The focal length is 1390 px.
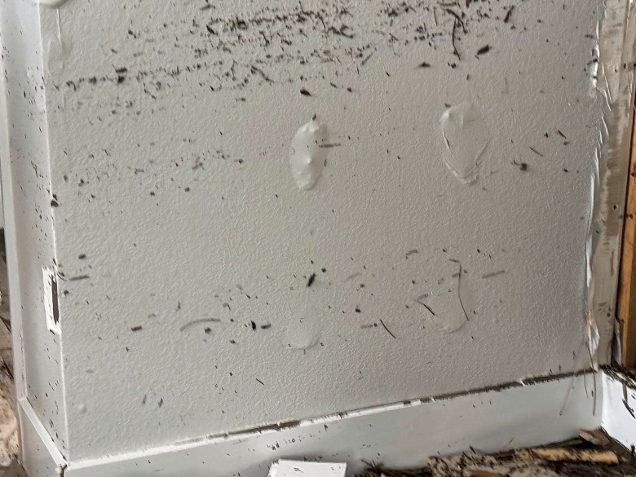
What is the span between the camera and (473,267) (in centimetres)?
244

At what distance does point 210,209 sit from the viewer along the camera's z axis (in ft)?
7.19

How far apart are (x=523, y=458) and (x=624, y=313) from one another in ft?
1.06

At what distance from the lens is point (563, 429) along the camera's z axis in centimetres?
264

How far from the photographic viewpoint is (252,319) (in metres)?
2.29

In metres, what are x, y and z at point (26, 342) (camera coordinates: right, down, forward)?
(-0.51, 0.18, 2.38)

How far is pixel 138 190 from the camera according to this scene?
2.13 m

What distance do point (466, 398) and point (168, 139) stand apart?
30.4 inches

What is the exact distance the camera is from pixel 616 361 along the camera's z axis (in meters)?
2.63

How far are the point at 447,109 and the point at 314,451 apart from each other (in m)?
0.63

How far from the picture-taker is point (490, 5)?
7.45 feet

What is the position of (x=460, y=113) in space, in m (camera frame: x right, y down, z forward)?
(0.23, -0.21, 2.32)

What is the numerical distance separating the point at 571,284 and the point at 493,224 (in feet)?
0.73

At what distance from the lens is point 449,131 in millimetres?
2321

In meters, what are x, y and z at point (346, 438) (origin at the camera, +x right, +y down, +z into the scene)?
(0.05, 0.35, 2.44)

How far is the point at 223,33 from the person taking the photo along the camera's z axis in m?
2.10
